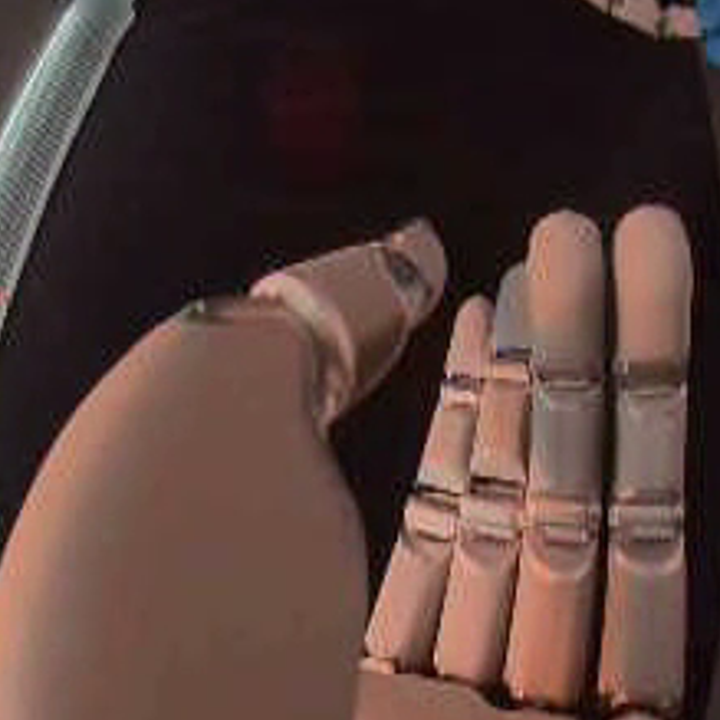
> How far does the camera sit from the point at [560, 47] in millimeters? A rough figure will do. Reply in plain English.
Depth: 753 mm.
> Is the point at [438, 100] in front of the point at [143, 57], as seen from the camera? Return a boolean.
True
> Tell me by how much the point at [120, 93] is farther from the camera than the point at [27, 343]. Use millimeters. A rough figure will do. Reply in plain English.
It's 229 mm farther away.
